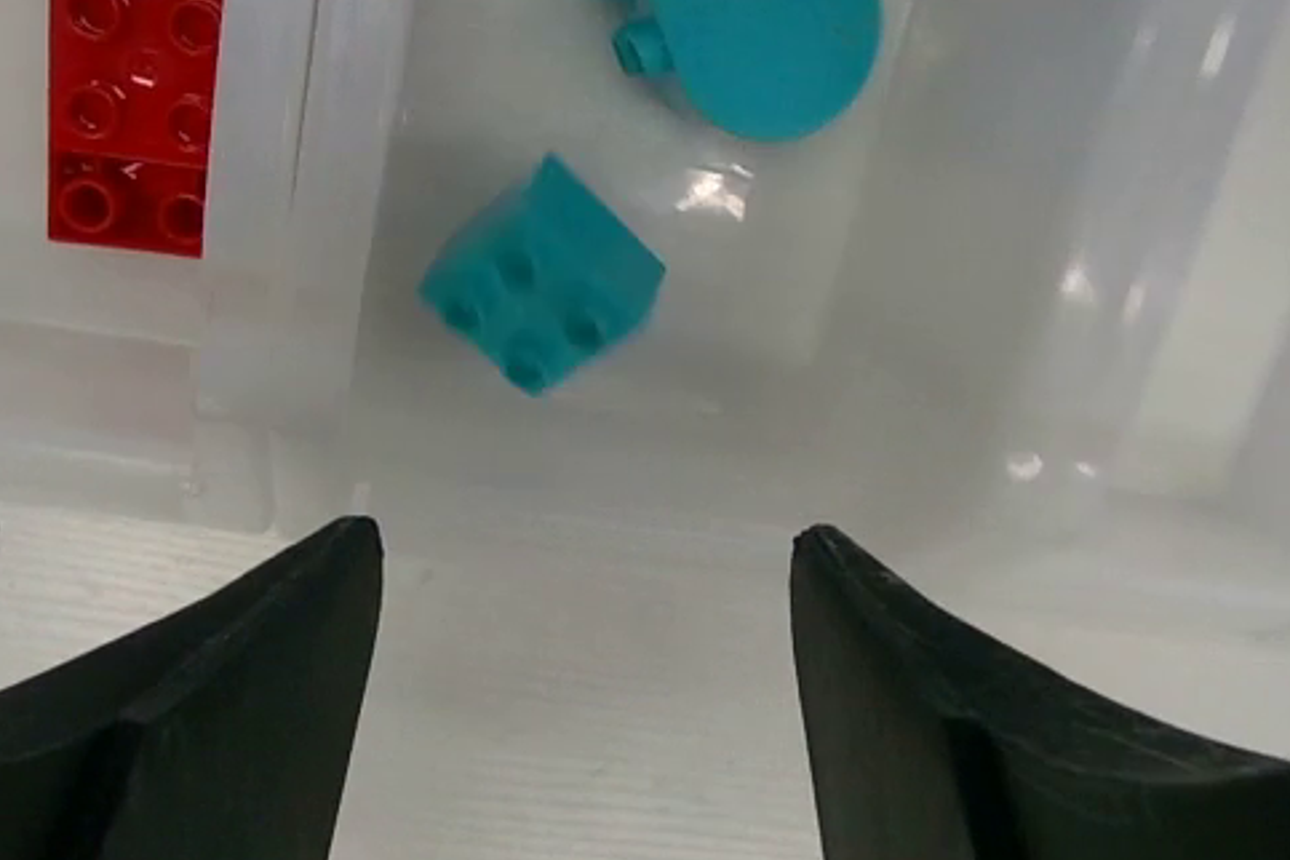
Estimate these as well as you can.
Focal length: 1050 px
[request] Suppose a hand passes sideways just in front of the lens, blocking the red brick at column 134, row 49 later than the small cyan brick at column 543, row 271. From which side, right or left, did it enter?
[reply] Right
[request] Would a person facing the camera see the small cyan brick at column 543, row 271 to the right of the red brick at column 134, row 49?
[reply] No
